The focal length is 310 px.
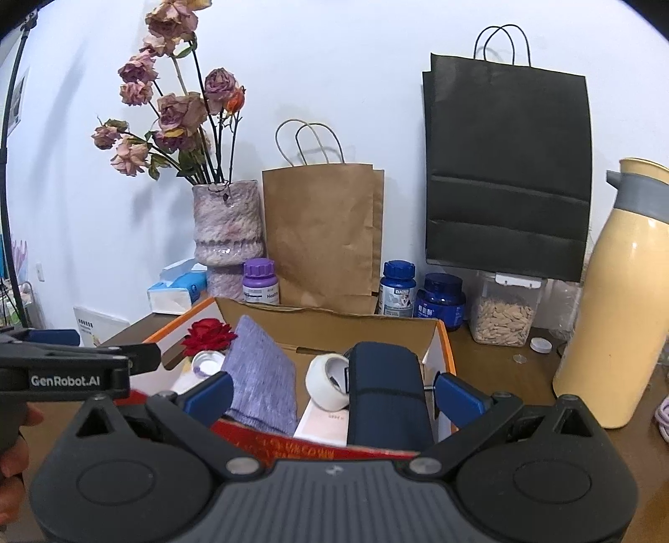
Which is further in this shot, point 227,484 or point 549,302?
point 549,302

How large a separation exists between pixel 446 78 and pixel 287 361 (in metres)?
0.450

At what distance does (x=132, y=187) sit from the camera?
2.160 ft

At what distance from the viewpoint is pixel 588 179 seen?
1.001 feet

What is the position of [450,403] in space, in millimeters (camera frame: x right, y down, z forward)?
(46, 41, 115)

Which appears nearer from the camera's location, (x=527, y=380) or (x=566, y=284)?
(x=527, y=380)

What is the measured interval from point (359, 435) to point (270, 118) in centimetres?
56.0

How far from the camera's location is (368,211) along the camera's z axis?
47.8cm

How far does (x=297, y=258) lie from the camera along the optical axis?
52.5 cm

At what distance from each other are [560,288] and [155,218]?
3.023 ft

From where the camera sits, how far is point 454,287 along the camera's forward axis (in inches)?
19.11

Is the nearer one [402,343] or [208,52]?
[402,343]

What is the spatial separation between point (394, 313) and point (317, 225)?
19.5 cm

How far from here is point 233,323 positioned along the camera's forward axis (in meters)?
0.447

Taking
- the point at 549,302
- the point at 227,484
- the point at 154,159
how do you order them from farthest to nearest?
the point at 549,302 > the point at 154,159 > the point at 227,484

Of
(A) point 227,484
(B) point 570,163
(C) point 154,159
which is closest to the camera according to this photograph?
(A) point 227,484

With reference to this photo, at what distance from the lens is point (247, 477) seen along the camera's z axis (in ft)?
0.169

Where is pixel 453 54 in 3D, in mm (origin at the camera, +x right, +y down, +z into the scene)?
(205, -432, 384)

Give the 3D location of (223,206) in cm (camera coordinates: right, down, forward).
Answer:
(-18.8, -15.8, 47.7)

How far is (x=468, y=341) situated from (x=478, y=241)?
0.543ft

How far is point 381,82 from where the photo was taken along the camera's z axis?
17.40 inches

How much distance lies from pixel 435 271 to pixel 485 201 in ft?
0.611

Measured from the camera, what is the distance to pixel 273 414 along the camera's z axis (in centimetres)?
26.7
